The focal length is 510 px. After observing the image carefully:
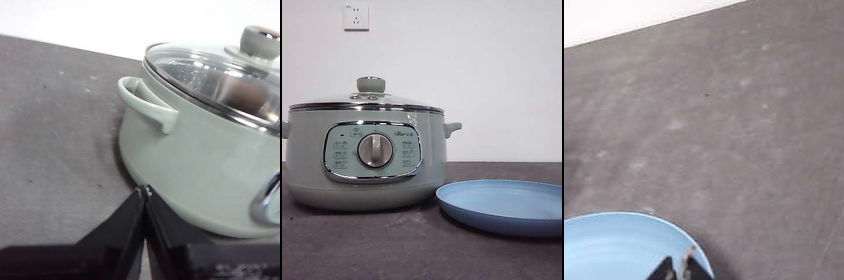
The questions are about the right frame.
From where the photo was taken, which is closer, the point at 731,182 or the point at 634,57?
the point at 731,182

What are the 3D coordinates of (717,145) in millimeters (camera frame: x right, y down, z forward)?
(12, 4, 425)

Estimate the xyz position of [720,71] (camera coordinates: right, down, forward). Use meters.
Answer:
(0.017, -0.073, 0.554)

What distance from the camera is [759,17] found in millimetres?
660

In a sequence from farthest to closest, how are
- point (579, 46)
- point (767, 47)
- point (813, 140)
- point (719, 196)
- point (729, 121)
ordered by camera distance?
point (579, 46), point (767, 47), point (729, 121), point (813, 140), point (719, 196)

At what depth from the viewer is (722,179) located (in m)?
0.381

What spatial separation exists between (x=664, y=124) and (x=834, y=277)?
0.257m

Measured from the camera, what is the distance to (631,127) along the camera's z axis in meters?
0.503

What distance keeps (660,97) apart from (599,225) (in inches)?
9.00

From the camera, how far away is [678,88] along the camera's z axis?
550 mm

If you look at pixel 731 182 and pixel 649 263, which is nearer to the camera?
pixel 649 263

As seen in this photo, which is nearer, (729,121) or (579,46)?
(729,121)

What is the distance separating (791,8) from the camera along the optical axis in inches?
25.75

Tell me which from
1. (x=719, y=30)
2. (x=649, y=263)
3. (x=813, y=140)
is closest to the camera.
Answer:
(x=649, y=263)

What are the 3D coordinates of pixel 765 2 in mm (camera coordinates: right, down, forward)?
(82, -184, 702)

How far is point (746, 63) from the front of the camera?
0.552m

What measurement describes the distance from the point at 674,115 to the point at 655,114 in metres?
0.025

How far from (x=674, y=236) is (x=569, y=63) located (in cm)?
49.9

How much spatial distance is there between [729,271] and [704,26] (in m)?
0.461

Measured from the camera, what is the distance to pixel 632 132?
0.495 meters

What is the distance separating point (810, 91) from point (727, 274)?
0.709 ft

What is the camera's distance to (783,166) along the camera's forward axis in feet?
1.219

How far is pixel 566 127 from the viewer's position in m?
0.550
